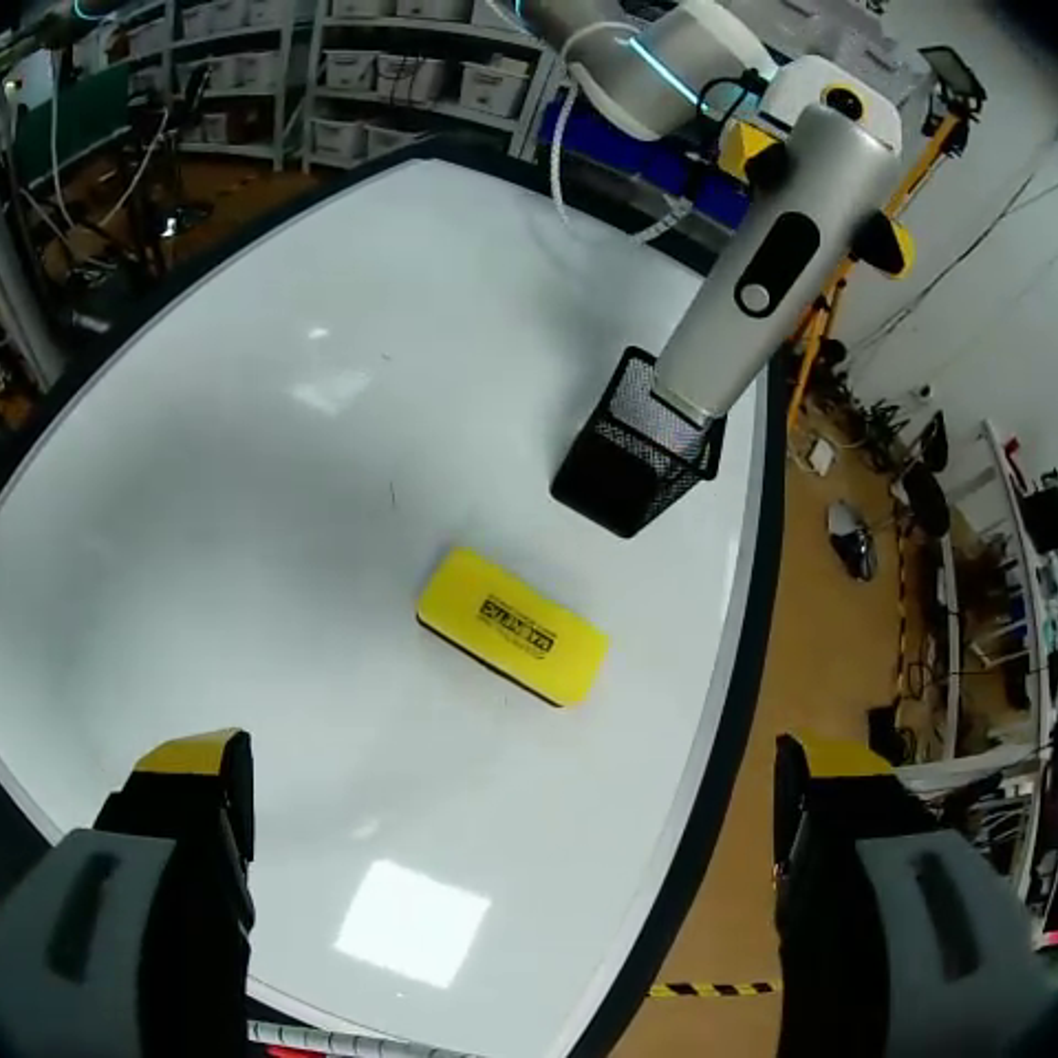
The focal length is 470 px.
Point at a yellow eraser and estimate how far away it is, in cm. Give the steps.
Pixel: (474, 605)
Edge pixels: (433, 578), (593, 680)
Size in the image = √((593 − 433)² + (680 − 578)²) = 190 px
True size ≈ 10.8 cm
Depth = focal length × true size / size in the image = 470 × 10.8 / 190 = 26.7 cm
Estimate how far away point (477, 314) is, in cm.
39.4
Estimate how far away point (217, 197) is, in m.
1.535
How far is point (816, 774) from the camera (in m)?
0.066
